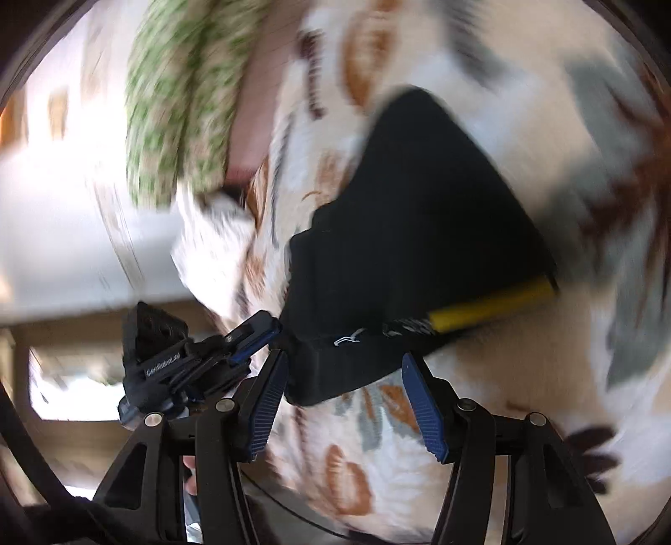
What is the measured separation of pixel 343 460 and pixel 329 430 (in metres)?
0.048

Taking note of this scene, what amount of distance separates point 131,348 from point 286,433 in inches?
15.59

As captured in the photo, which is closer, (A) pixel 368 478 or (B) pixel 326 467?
(A) pixel 368 478

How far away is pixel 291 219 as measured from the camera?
36.4 cm

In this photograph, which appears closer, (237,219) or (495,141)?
(495,141)

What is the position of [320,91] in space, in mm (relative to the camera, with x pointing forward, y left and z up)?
(259, 28, 253)

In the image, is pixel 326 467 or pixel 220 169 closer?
pixel 326 467

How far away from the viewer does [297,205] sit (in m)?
0.342

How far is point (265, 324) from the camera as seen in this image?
20.4 cm

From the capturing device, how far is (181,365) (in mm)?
154

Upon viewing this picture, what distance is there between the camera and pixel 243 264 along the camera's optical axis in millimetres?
598

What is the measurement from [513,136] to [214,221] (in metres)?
0.566

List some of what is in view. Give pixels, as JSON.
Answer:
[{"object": "pants", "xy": [419, 234]}]

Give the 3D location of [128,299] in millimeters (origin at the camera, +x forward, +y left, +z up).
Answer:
(1040, 1157, -61)

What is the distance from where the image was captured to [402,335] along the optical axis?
0.174 meters

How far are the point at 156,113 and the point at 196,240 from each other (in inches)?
14.03

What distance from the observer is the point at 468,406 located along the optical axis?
77mm

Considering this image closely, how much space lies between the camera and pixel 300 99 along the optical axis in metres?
0.315
